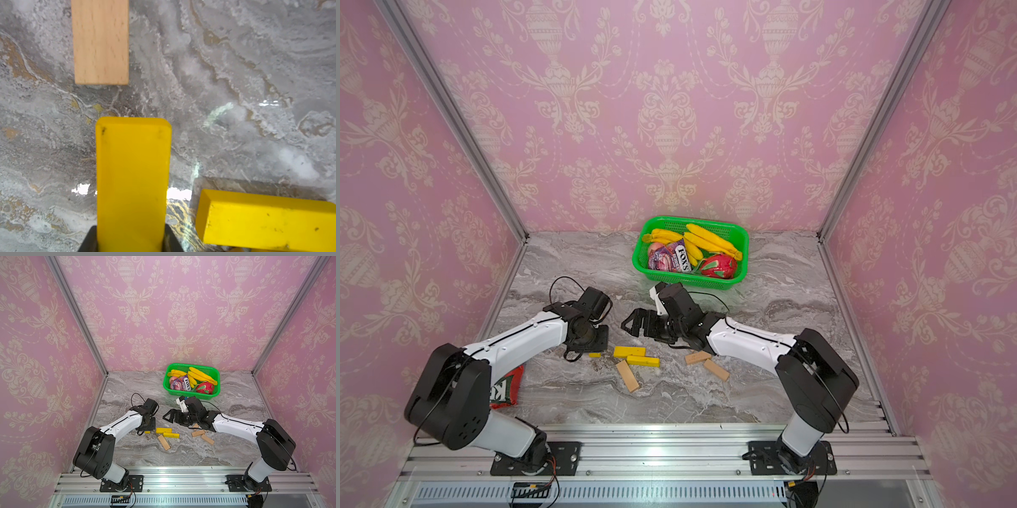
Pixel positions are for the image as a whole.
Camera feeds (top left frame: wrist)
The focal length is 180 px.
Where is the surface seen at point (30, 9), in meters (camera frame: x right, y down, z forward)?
(-0.078, -0.063, 0.092)

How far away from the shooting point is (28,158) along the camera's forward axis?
0.346ft

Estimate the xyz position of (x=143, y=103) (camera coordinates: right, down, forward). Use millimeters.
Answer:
(-16, -13, 114)

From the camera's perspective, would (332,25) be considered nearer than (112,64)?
No

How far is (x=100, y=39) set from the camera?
0.294 ft

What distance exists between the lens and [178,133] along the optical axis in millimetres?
122

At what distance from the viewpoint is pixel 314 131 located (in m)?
0.140

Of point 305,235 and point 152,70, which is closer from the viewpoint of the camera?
point 152,70

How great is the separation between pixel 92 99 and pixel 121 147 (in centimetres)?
5.4

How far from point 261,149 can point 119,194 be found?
102 mm

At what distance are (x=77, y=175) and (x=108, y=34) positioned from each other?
0.086 m

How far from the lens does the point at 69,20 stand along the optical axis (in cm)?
9.7

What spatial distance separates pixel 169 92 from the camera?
11.6 centimetres

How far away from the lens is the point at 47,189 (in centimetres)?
11.2

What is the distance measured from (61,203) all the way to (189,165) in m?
0.093

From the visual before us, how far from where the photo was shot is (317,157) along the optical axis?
144mm

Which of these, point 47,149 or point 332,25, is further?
point 332,25
